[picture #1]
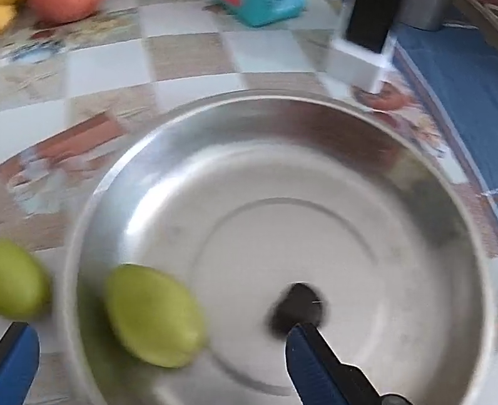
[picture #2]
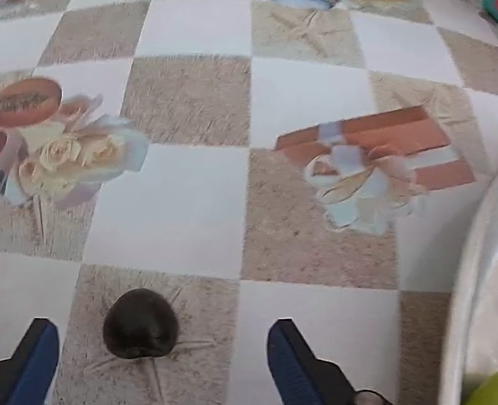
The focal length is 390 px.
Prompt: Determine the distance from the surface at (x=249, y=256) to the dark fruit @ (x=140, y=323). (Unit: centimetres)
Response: Approx. 5.2 cm

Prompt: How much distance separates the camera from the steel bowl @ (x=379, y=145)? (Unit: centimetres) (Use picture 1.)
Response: Approx. 23.5 cm

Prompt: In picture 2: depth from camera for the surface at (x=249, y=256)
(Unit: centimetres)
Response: Approx. 15.0 cm

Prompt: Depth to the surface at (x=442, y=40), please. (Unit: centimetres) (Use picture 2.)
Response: Approx. 22.2 cm

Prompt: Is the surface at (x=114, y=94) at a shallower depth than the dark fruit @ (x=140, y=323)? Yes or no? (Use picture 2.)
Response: No

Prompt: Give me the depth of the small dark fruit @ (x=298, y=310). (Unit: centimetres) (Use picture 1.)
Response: Approx. 17.9 cm

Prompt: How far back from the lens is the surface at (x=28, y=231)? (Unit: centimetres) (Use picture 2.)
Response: Approx. 15.2 cm

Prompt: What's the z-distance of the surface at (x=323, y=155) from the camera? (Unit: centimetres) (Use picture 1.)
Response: Approx. 24.5 cm

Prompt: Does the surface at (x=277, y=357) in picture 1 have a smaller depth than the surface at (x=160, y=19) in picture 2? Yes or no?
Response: Yes

